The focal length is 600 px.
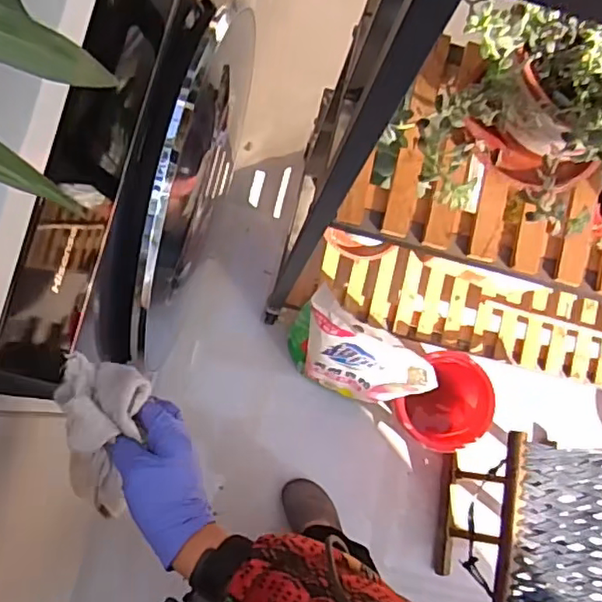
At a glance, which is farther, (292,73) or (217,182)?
(292,73)

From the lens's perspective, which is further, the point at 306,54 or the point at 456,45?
the point at 306,54

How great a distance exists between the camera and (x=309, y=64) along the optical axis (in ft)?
4.476

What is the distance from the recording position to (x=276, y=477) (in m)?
1.345

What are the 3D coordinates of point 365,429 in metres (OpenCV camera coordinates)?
(0.137, 0.277, 1.283)

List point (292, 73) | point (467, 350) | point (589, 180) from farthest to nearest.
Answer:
point (292, 73) → point (467, 350) → point (589, 180)

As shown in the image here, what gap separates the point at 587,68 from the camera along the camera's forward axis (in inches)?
22.41

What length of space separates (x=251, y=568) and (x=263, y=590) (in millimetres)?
20

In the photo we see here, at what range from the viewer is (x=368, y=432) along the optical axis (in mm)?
1283

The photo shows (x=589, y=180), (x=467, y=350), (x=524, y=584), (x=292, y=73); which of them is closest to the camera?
(x=589, y=180)

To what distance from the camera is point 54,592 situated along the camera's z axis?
2.868ft

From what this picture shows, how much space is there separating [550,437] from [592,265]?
0.735 metres

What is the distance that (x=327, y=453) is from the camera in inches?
51.62

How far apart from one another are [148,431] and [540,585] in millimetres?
829

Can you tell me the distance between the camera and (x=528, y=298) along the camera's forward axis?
1217 millimetres

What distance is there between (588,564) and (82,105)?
1.042m

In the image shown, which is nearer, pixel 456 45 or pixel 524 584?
pixel 456 45

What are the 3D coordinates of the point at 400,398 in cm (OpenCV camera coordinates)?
(18.8, 18.6, 114.2)

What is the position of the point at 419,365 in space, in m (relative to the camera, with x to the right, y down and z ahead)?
(0.197, 0.110, 1.015)

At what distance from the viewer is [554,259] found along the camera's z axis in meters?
0.708

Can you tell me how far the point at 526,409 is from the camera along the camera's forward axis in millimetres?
1369

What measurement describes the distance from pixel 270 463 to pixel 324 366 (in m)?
0.336
